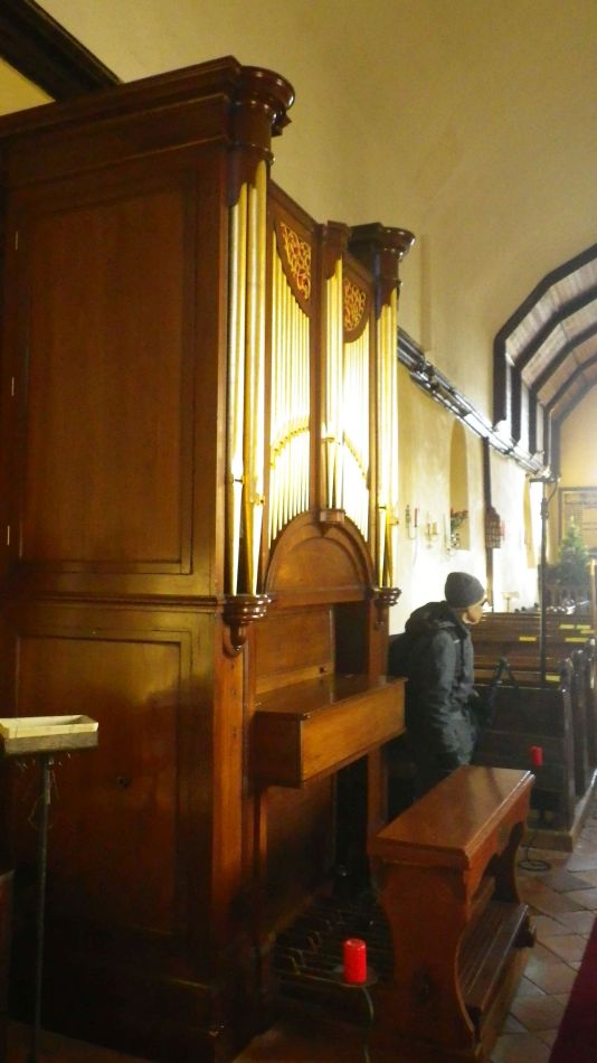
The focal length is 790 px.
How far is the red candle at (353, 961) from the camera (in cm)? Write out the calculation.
Endpoints: (355, 937), (355, 986)
Physical span ≈ 12.8 cm
Span in pixels = 986 - 937 = 49 px
Depth = focal length × physical span / span in pixels = 790 × 12.8 / 49 = 206.4 cm
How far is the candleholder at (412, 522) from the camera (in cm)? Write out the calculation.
Endpoints: (411, 504), (411, 540)
Physical span ≈ 35.7 cm
Span in pixels = 540 - 504 = 36 px
Depth = focal length × physical span / span in pixels = 790 × 35.7 / 36 = 783.4 cm
